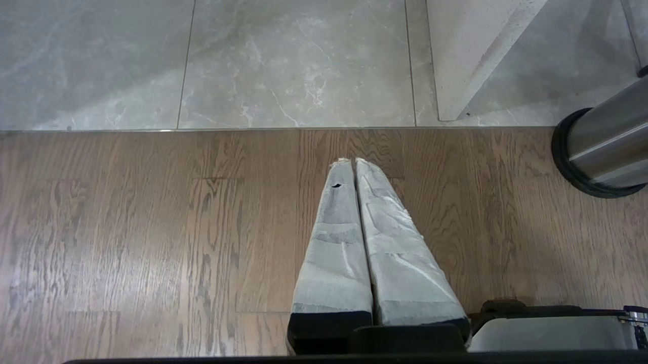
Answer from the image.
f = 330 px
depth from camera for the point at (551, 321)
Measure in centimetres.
I'd say 48.1 centimetres.
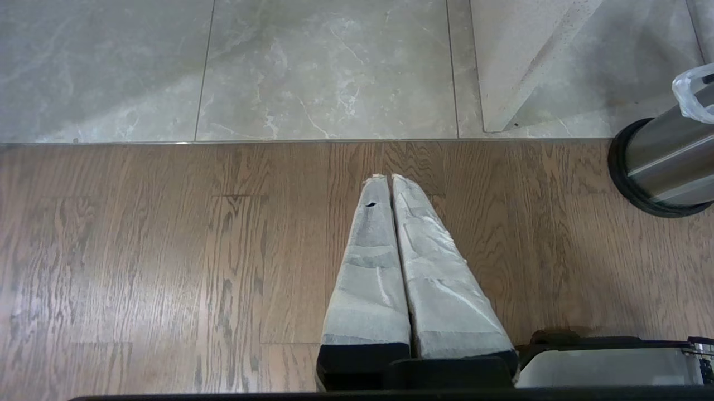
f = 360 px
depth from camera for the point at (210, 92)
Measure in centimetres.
I'd say 88.4 centimetres.
